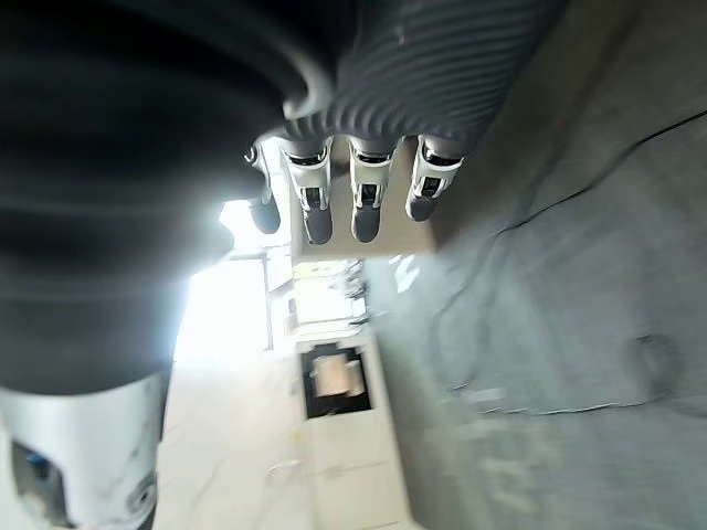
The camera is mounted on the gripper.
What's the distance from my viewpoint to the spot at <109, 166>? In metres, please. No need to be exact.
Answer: 0.05 m
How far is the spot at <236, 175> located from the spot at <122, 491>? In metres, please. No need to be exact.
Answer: 0.06 m
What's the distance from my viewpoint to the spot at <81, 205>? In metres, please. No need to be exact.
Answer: 0.05 m
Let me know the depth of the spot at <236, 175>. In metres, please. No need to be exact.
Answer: 0.07 m
